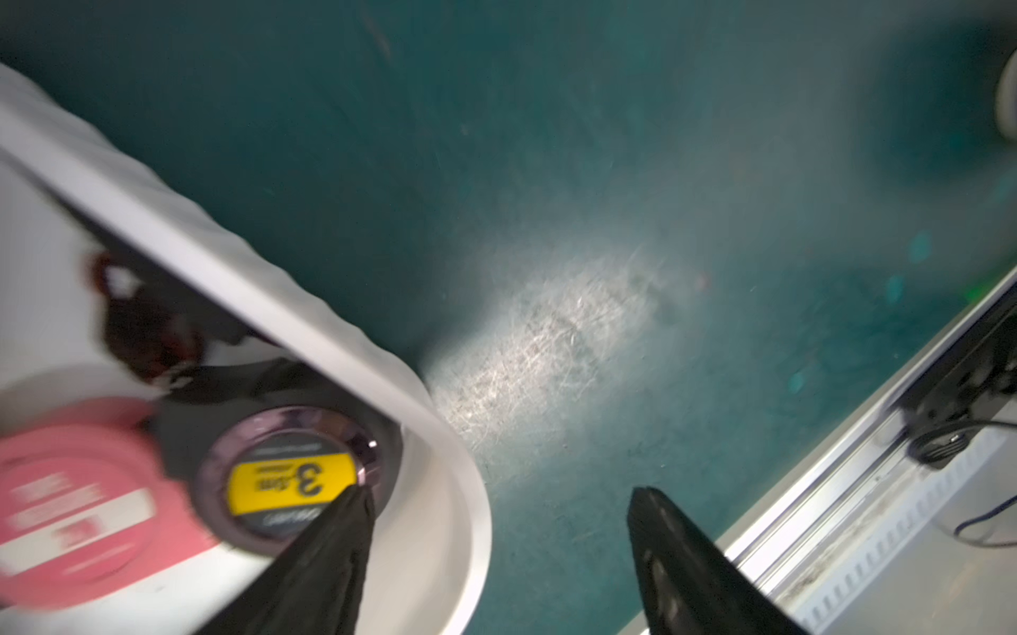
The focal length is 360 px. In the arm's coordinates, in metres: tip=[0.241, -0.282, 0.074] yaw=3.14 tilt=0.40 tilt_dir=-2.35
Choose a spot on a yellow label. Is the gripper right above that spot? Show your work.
Yellow label: at (309, 479)
Going straight down, the gripper lands at: (461, 401)
Gap right in the picture ≈ -0.053 m
Gap up in the picture ≈ 0.000 m
Picture right, in the arm's axes = (cos(yaw), sin(yaw)) = (cos(3.14), sin(3.14)) = (-1.000, 0.002)
Picture up, in the arm's axes = (-sin(yaw), cos(yaw)) = (-0.002, -1.000)
Move = gap right × picture right + gap up × picture up = -0.053 × (-1.000, 0.002) + 0.000 × (-0.002, -1.000) = (0.053, 0.000) m
Target = tip + move = (0.241, -0.282) + (0.053, 0.000) = (0.294, -0.282) m
Distance to move = √(0.053² + 0.000²) = 0.053 m
Lined up (within 0.02 m)? 0.053 ≥ 0.02, so no
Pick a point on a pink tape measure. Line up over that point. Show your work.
Pink tape measure: at (100, 523)
Going straight down, the gripper lands at: (461, 401)
Gap right in the picture ≈ -0.114 m
Gap up in the picture ≈ -0.012 m
Picture right, in the arm's axes = (cos(yaw), sin(yaw)) = (cos(3.14), sin(3.14)) = (-1.000, 0.002)
Picture up, in the arm's axes = (-sin(yaw), cos(yaw)) = (-0.002, -1.000)
Move = gap right × picture right + gap up × picture up = -0.114 × (-1.000, 0.002) + (-0.012) × (-0.002, -1.000) = (0.114, 0.012) m
Target = tip + move = (0.241, -0.282) + (0.114, 0.012) = (0.355, -0.270) m
Distance to move = √(0.114² + 0.012²) = 0.115 m
Lined up before moving (within 0.02 m)? 0.115 ≥ 0.02, so no
